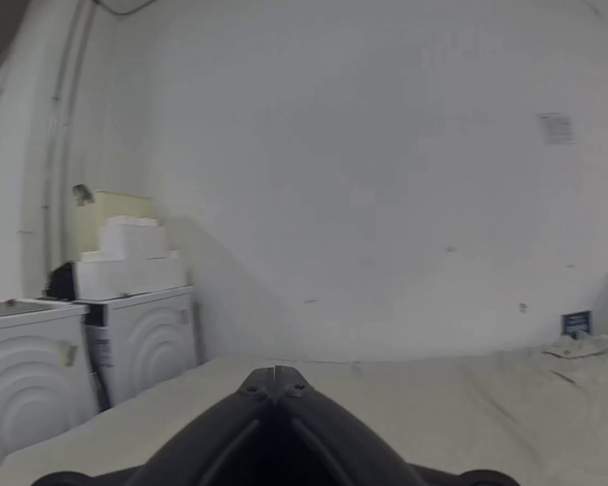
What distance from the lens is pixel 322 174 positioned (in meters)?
1.43

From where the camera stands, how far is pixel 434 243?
127.8 cm

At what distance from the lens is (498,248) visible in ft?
3.92

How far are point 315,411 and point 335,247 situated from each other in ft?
4.37

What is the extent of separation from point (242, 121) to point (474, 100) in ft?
3.89

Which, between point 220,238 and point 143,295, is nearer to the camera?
point 143,295

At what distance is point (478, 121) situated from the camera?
1.23 m

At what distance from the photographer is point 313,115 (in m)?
1.45

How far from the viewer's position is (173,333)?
1.30 metres

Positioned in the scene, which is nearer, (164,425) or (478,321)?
(164,425)

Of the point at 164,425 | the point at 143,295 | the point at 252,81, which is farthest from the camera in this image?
the point at 252,81

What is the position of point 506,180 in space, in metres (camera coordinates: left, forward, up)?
(-0.913, 1.190, 0.276)

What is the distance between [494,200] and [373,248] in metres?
0.60

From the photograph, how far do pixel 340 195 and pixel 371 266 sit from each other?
347 millimetres

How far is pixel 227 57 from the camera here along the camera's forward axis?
63.15 inches

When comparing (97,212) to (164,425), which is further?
(97,212)

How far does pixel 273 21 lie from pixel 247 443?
2000mm

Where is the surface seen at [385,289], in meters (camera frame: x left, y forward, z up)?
(-0.361, 1.332, -0.206)

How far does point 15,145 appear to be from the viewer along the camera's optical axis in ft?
4.04

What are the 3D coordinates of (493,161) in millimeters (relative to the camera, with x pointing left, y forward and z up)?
(-860, 1209, 360)

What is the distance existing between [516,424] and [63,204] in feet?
7.83

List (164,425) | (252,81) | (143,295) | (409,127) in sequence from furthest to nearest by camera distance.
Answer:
(252,81), (409,127), (143,295), (164,425)

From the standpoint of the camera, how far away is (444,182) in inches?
50.10
